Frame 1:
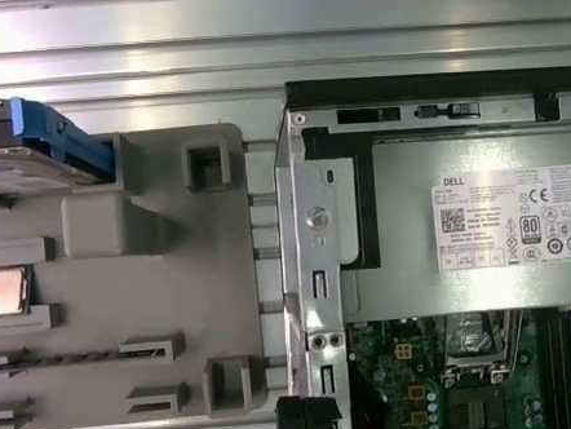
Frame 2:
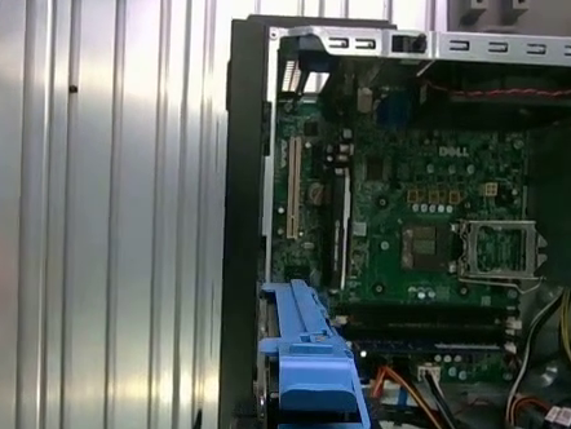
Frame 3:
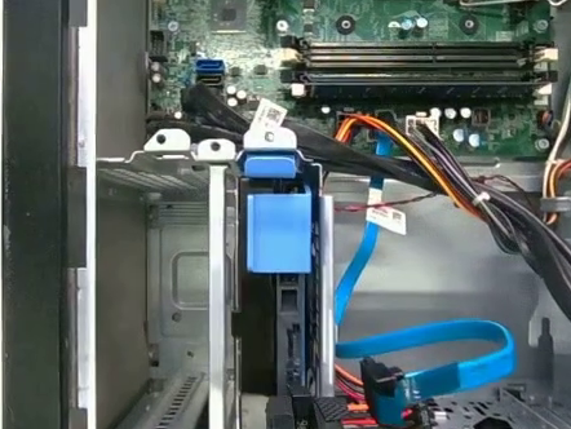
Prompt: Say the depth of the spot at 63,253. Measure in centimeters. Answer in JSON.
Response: {"value_cm": 15.6}

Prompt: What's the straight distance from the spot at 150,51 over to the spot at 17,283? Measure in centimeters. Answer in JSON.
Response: {"value_cm": 19.3}

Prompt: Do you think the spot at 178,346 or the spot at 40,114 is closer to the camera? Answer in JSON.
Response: {"value": "spot at 40,114"}

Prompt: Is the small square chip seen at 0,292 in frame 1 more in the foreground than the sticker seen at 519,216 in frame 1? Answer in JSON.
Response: {"value": false}

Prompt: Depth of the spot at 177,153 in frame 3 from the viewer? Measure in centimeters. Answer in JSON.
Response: {"value_cm": 17.5}

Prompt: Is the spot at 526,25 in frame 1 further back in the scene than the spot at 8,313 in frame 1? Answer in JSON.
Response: {"value": true}

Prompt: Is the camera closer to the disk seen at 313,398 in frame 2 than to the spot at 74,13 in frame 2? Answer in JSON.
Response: {"value": true}

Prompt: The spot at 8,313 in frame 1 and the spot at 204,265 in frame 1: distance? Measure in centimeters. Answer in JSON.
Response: {"value_cm": 13.9}

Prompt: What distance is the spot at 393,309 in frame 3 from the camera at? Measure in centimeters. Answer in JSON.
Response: {"value_cm": 32.9}

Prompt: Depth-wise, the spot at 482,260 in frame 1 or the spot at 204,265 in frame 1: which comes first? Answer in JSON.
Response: {"value": "spot at 482,260 in frame 1"}

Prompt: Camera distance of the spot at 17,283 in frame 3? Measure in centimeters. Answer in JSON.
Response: {"value_cm": 15.3}

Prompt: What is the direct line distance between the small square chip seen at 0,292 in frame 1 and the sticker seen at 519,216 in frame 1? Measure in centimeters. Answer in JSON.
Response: {"value_cm": 32.9}

